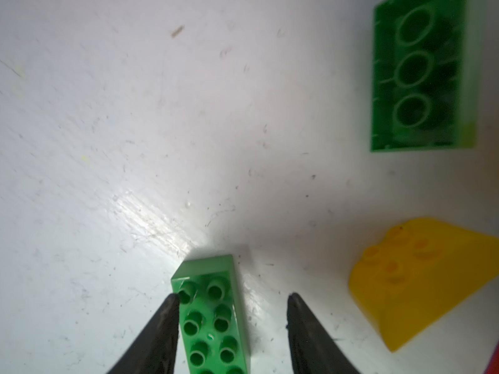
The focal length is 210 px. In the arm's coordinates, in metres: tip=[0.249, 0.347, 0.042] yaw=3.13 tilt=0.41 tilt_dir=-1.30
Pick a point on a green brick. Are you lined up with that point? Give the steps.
Green brick: pixel (427, 34)
Going straight down, the gripper lands at: (237, 287)
Error right in the picture ≈ 0.075 m
Error up in the picture ≈ 0.108 m
Picture right, in the arm's axes = (cos(yaw), sin(yaw)) = (cos(3.13), sin(3.13)) = (-1.000, 0.012)
Picture up, in the arm's axes = (-sin(yaw), cos(yaw)) = (-0.012, -1.000)
Move = error right × picture right + error up × picture up = 0.075 × (-1.000, 0.012) + 0.108 × (-0.012, -1.000) = (-0.076, -0.107) m
New position = tip + move = (0.249, 0.347) + (-0.076, -0.107) = (0.173, 0.240) m
Distance to move = √((-0.076)² + (-0.107)²) = 0.131 m
Lined up (within 0.02 m)? 0.131 ≥ 0.02, so no
